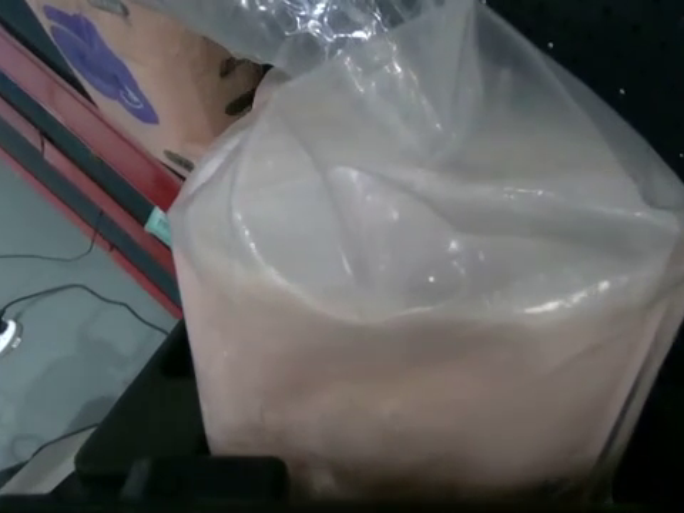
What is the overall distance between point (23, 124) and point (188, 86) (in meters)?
0.815

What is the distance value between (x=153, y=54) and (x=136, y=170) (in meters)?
0.178

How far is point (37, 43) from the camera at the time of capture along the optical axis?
1.425 ft

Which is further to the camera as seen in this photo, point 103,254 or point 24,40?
point 103,254

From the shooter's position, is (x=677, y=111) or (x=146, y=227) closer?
(x=677, y=111)

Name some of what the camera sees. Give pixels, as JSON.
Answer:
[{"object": "pack", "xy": [448, 327]}]

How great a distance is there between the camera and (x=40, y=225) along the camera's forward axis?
1267 mm

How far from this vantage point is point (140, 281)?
4.007ft

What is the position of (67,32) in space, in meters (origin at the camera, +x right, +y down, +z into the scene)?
(-0.165, -0.136, 0.295)

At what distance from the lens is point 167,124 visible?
0.302 metres

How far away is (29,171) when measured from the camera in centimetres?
122.3

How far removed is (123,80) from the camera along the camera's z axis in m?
0.291

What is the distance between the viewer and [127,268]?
1.214m

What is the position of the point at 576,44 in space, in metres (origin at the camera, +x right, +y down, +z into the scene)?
(0.186, -0.168, 0.362)

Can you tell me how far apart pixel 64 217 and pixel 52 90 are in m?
0.934

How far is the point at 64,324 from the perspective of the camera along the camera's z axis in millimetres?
1268

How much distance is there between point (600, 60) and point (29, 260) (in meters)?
1.377

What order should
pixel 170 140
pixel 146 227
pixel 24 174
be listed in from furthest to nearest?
1. pixel 24 174
2. pixel 146 227
3. pixel 170 140
